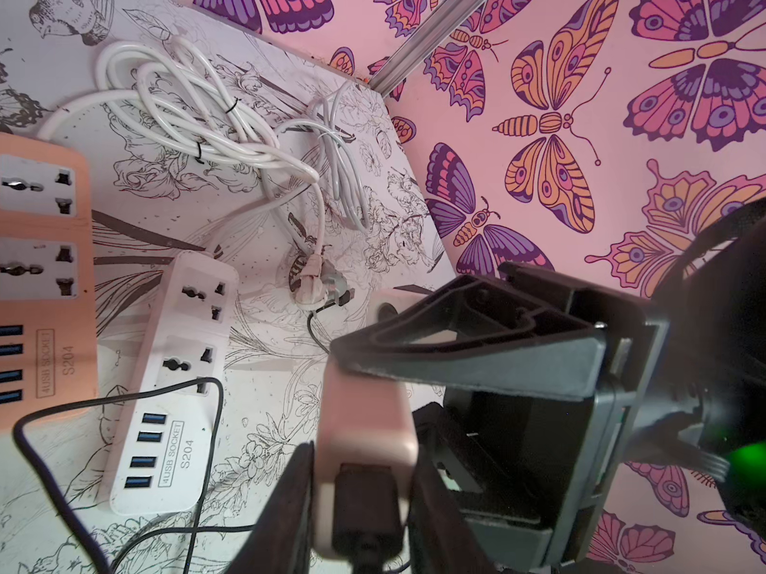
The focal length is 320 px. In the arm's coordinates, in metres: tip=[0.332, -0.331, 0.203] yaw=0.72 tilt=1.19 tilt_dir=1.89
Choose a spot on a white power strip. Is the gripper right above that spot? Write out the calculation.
White power strip: at (158, 457)
Going straight down, the gripper lands at: (174, 480)
Error right in the image ~ -0.011 m
Error up in the image ~ 0.011 m
Image right, in the arm's axes = (cos(yaw), sin(yaw)) = (cos(0.72), sin(0.72)) = (0.752, 0.659)
Image up, in the arm's axes = (-sin(yaw), cos(yaw)) = (-0.659, 0.752)
Move = error right * image right + error up * image up = -0.011 * (0.752, 0.659) + 0.011 * (-0.659, 0.752) = (-0.016, 0.001) m
New position = tip + move = (0.332, -0.331) + (-0.016, 0.001) = (0.316, -0.330) m
Length of the move = sqrt((-0.016)**2 + 0.001**2) = 0.016 m
Lined up (within 0.02 m)? 0.016 < 0.02, so yes
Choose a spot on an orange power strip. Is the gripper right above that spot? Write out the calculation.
Orange power strip: at (34, 297)
Going straight down, the gripper lands at: (174, 480)
Error right in the image ~ -0.095 m
Error up in the image ~ 0.080 m
Image right, in the arm's axes = (cos(yaw), sin(yaw)) = (cos(0.72), sin(0.72)) = (0.752, 0.659)
Image up, in the arm's axes = (-sin(yaw), cos(yaw)) = (-0.659, 0.752)
Move = error right * image right + error up * image up = -0.095 * (0.752, 0.659) + 0.080 * (-0.659, 0.752) = (-0.124, -0.002) m
New position = tip + move = (0.332, -0.331) + (-0.124, -0.002) = (0.208, -0.333) m
Length of the move = sqrt((-0.124)**2 + (-0.002)**2) = 0.124 m
Lined up (within 0.02 m)? 0.124 >= 0.02, so no
